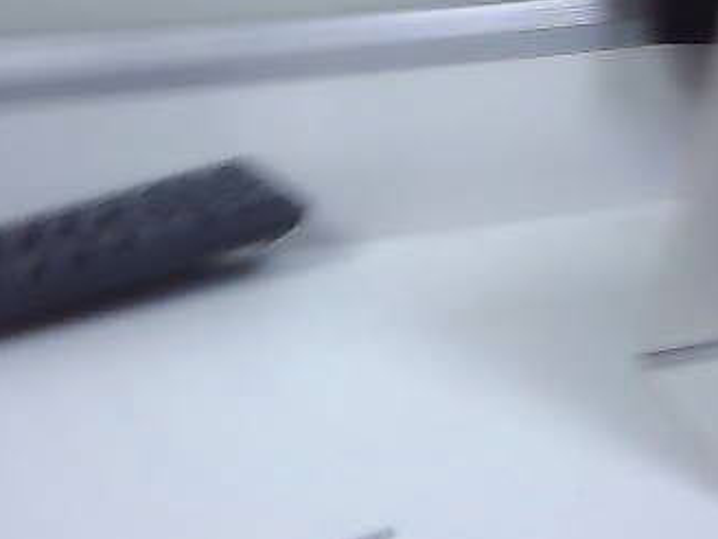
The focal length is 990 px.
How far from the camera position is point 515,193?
64.7 cm

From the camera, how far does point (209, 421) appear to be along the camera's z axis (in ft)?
1.340

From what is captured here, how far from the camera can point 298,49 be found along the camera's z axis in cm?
58.9

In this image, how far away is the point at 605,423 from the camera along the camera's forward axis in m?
0.390

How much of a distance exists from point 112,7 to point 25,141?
0.093 m

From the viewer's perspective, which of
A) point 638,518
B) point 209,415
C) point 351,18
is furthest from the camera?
point 351,18

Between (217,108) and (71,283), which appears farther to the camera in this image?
(217,108)

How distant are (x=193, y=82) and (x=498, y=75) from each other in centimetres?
18.6

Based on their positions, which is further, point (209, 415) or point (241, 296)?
point (241, 296)

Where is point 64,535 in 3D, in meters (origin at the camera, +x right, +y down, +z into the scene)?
(-0.099, 0.090, 0.353)

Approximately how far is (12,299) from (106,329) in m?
0.043

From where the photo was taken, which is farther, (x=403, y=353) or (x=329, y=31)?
(x=329, y=31)

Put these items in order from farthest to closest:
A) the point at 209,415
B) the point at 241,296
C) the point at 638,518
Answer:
the point at 241,296 → the point at 209,415 → the point at 638,518

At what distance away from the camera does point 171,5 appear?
0.594 metres

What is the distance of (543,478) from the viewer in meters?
0.363

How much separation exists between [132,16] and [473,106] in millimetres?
213

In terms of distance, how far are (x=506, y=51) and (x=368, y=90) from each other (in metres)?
0.091

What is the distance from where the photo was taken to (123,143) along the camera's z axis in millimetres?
597

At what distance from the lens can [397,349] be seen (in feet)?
1.476

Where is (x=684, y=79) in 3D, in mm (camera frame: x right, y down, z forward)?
(213, -124, 634)

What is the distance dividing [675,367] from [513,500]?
10.8cm

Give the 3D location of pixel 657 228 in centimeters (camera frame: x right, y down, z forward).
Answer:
(17.0, -2.3, 55.5)

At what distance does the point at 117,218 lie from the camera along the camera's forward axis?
527mm
